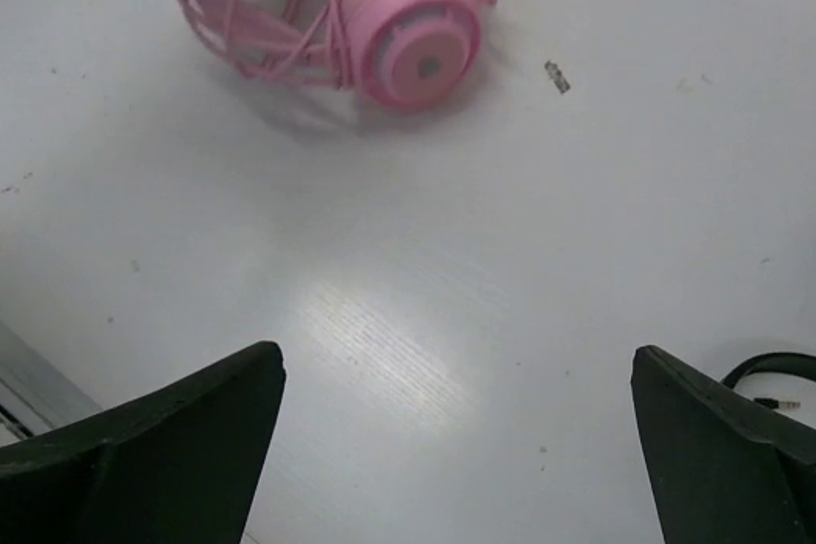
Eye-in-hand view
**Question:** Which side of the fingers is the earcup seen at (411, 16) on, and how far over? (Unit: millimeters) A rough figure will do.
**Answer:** 37 mm to the left

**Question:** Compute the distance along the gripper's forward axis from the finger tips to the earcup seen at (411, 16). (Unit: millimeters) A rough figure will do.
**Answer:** 280 mm

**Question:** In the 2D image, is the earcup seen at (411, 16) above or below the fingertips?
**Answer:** above

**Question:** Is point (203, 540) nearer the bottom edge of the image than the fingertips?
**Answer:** yes

